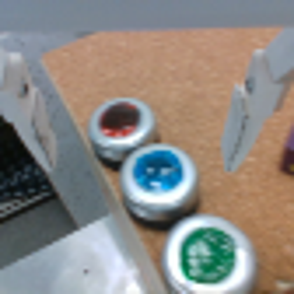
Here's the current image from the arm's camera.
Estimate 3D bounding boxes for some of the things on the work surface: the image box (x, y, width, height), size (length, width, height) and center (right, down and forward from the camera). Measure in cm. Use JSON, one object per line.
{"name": "silver button with blue top", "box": [119, 144, 81, 76], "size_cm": [6.5, 6.4, 4.3], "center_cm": [1.4, 3.5, 32.2]}
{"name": "silver button with red top", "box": [88, 98, 70, 63], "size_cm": [6.7, 6.2, 4.0], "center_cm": [-2.4, -1.3, 37.0]}

